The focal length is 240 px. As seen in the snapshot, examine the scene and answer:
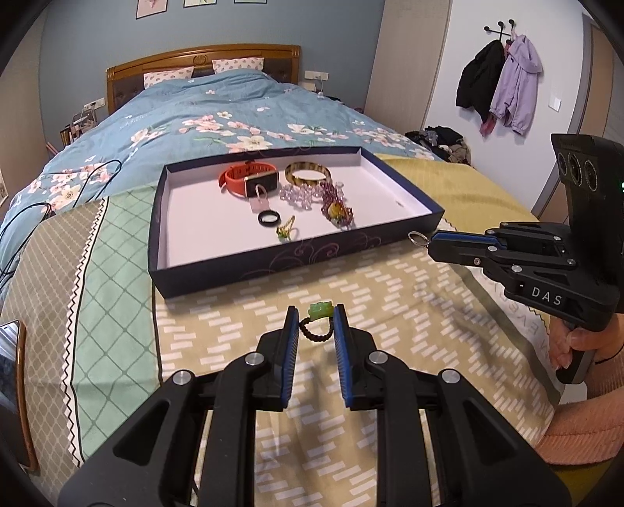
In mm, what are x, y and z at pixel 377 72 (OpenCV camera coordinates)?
(678, -1937, 2004)

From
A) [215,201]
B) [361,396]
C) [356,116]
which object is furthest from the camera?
[356,116]

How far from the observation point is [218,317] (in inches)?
6.16

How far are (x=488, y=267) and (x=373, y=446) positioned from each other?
134mm

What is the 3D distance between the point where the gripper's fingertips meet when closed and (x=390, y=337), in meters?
0.071

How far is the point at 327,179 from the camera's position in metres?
0.303

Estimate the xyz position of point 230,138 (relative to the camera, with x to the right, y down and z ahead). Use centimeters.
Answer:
(-21.4, -28.7, 53.7)

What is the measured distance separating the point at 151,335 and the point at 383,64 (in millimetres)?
2794

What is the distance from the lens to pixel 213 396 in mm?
65

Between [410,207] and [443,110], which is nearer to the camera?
[410,207]

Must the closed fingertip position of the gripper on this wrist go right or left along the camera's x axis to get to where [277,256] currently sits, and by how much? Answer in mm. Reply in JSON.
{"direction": "left", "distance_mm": 28}

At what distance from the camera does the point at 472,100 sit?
1121mm

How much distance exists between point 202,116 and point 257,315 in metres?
0.808

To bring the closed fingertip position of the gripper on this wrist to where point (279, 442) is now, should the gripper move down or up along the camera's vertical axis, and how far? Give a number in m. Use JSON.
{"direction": "down", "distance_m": 0.072}

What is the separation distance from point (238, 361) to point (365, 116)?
1.308 m

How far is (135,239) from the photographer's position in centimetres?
19.4

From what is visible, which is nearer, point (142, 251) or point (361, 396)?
point (361, 396)

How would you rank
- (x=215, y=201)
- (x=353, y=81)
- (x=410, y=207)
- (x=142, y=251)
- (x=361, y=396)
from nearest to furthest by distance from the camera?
(x=361, y=396)
(x=142, y=251)
(x=215, y=201)
(x=410, y=207)
(x=353, y=81)

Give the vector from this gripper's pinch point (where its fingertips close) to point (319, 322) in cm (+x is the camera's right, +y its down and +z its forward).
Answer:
(0.3, 1.4, 3.0)

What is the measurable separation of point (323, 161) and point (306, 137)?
436mm

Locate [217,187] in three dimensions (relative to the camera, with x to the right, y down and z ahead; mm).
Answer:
(-121, -80, 273)

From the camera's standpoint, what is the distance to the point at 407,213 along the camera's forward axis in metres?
0.289

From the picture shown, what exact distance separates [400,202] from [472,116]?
67.95 inches

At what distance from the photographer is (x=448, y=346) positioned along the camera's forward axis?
159 mm

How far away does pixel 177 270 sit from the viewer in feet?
0.472

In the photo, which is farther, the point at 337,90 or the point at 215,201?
the point at 337,90

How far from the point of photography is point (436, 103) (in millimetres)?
1550
